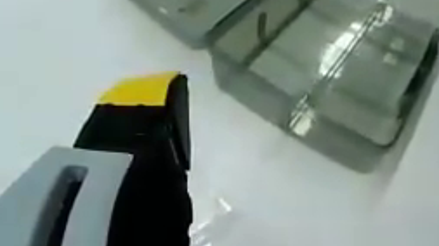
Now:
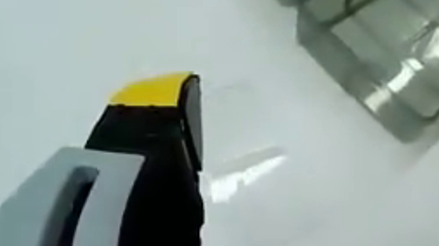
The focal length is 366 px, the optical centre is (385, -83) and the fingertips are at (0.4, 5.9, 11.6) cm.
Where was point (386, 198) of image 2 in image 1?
[366, 240]
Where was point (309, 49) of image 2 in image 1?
[233, 93]
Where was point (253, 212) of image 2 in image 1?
out of view
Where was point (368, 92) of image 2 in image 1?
[310, 129]
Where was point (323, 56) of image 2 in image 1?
[250, 98]
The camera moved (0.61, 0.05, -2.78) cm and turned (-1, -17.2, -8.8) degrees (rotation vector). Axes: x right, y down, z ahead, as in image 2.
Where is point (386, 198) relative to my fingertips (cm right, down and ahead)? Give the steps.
Match in image 1: (366, 240)
Lens distortion: too large to triangulate
Depth: about 16.8 cm
Right of the camera: about 0.0 cm
Down from the camera: about 16.5 cm
Offset = (right, down, depth) - fingertips = (0.0, 16.5, 16.8) - (0.4, 5.9, 11.6) = (-0.4, 10.6, 5.2) cm
Would the fingertips close on that exact spot? no
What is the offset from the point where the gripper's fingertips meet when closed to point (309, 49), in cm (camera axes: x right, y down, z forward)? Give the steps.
Match in image 1: (233, 93)
Lens distortion: too large to triangulate
Depth: about 23.9 cm
Right of the camera: about -5.3 cm
Down from the camera: about 9.2 cm
Offset = (right, down, depth) - fingertips = (-5.3, 9.2, 23.9) - (0.4, 5.9, 11.6) = (-5.7, 3.3, 12.3) cm
Would the fingertips close on that exact spot? no
